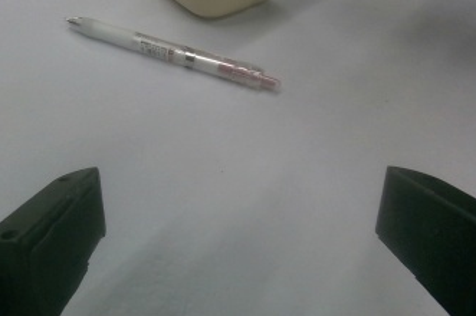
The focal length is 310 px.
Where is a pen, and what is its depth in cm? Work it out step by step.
Location: (171, 53)
Endpoints: (66, 19), (279, 85)
Apparent size = sqrt((279 - 66)^2 + (85 - 19)^2) = 223 px
True size: about 14.7 cm
Depth = focal length * true size / apparent size = 310 * 14.7 / 223 = 20.4 cm
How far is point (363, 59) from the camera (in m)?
0.22
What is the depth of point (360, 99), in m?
0.19
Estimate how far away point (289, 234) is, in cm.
13.7
